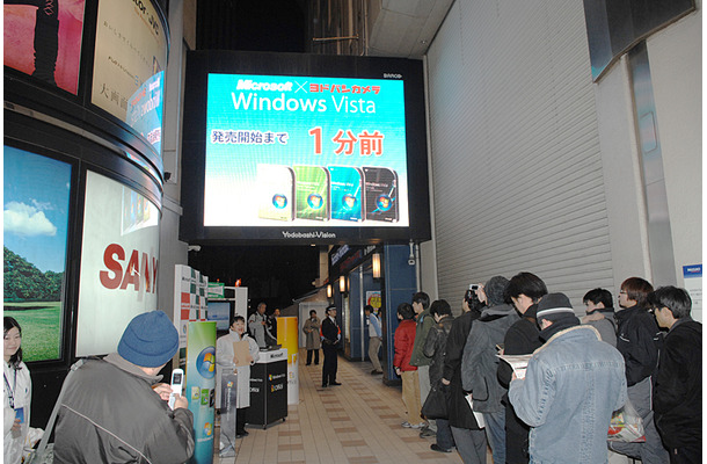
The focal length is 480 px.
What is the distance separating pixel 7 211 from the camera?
3275mm

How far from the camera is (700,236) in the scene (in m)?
3.17

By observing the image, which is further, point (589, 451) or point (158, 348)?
point (589, 451)

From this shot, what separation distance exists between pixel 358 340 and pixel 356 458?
9.78 m

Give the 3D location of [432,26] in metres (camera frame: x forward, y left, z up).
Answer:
(8.50, -1.40, 3.62)

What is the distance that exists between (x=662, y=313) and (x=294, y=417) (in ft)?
17.9

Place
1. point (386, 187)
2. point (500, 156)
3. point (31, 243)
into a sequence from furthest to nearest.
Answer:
point (386, 187) > point (500, 156) > point (31, 243)

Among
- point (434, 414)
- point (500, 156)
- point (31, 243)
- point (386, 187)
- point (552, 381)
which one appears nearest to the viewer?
point (552, 381)

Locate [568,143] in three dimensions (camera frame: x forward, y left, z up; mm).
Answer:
(4766, -2121, 875)

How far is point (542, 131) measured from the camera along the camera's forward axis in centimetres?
525

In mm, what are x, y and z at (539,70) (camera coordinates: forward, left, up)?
(5301, -2041, 1774)

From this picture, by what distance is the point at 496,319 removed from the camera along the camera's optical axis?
10.6 ft

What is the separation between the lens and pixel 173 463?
1.65 metres

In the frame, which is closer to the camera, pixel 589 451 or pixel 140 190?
pixel 589 451

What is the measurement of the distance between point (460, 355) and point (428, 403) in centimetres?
121

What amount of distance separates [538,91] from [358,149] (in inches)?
125

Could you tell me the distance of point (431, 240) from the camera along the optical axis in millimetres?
8875

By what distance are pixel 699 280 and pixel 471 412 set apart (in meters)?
1.73

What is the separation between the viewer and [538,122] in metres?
5.34

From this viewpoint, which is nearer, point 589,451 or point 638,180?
point 589,451

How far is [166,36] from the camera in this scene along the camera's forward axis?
242 inches

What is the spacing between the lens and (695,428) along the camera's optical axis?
2514 mm

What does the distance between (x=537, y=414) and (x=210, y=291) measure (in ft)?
19.6
